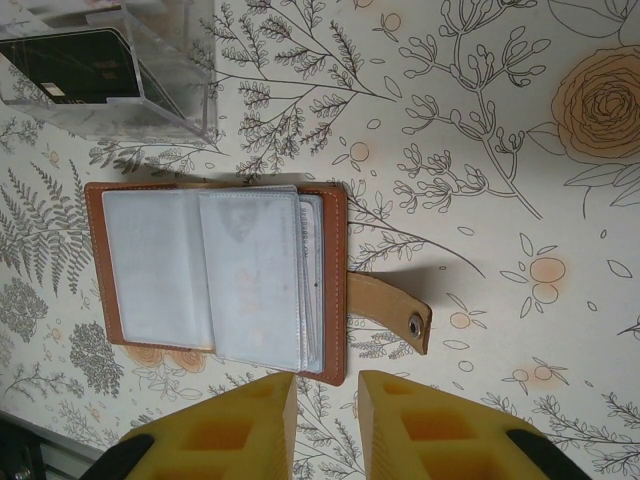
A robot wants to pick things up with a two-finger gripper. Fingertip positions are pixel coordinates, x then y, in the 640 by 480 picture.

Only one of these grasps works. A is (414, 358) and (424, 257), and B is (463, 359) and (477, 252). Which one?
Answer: A

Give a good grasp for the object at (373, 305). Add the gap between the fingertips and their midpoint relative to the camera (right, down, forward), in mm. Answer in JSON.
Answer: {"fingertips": [[394, 365], [428, 243]], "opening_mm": 63, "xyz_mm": [40, 31, 178]}

